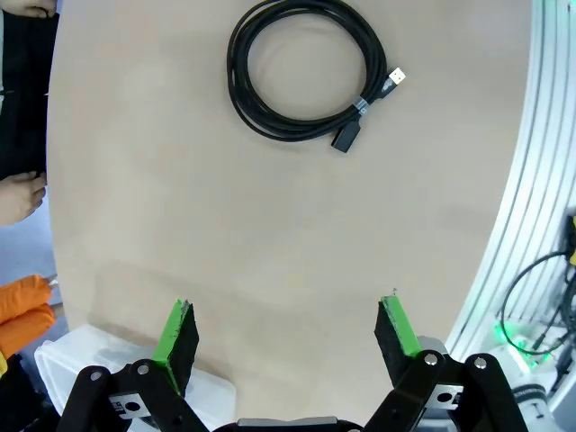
By my estimate, the point at <227, 94> is 319mm from the camera.
The depth at the point at <456, 112> is 286mm.
The vector from the point at <456, 112> to the point at <227, 94> has a length of 236mm.
By my estimate, the point at <430, 334> is 366mm from the camera.
The point at <526, 314> is at a depth of 485mm.
The depth of the point at <490, 196> is 304mm.
